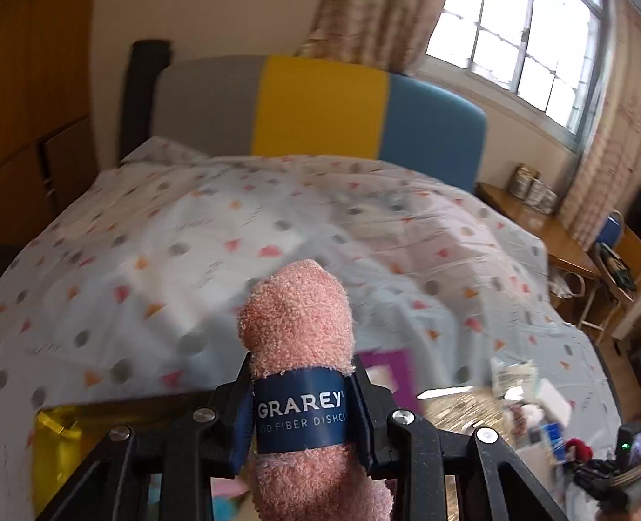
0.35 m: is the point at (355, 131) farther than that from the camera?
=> Yes
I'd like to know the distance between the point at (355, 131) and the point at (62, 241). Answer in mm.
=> About 835 mm
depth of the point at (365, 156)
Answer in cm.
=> About 83.4 cm
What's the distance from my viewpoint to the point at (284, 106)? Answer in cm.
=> About 77.0 cm
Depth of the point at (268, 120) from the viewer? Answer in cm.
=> About 78.5 cm
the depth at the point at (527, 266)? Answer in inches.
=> About 27.1 in
